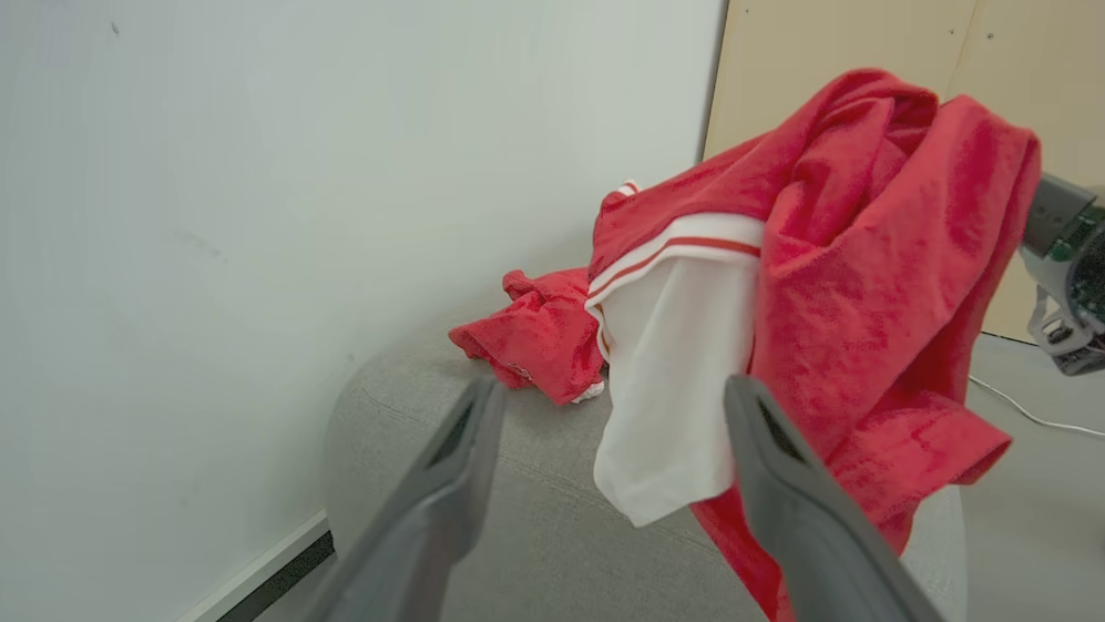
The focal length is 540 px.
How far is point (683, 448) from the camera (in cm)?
22.0
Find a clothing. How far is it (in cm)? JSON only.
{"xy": [799, 268], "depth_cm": 15.8}
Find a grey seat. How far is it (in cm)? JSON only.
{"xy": [602, 607], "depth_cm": 39.8}
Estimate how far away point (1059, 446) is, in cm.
107.8
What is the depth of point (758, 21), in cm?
134.6
